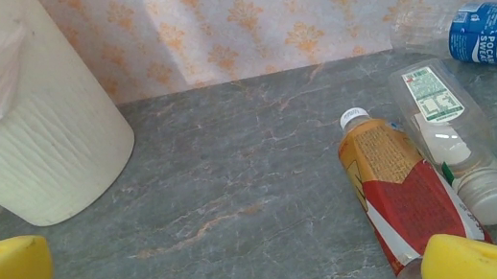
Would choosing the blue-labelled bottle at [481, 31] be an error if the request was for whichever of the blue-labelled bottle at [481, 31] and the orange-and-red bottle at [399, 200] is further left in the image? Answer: yes
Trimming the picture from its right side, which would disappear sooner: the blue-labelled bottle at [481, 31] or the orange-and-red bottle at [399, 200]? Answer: the blue-labelled bottle
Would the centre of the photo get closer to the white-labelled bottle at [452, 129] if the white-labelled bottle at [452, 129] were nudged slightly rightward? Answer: no
